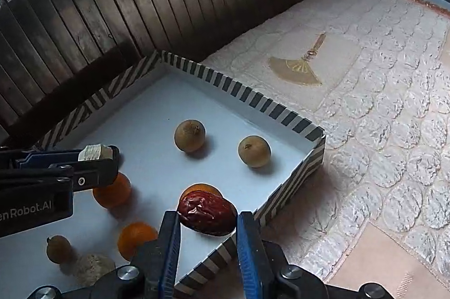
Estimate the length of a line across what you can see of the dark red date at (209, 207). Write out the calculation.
Actual size ≈ 1.8 cm
Edges: (201, 232), (214, 194)
Apparent size = √((214 − 201)² + (232 − 194)²) = 40 px
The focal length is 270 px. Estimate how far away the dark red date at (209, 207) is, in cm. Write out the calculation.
Depth = focal length × actual size ÷ apparent size = 270 × 1.8 ÷ 40 = 12.2 cm
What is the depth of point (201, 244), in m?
0.188
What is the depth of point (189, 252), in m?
0.187
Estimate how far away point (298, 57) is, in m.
0.291
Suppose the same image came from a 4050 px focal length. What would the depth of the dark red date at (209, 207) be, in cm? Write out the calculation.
Depth = focal length × actual size ÷ apparent size = 4050 × 1.8 ÷ 40 = 182.2 cm
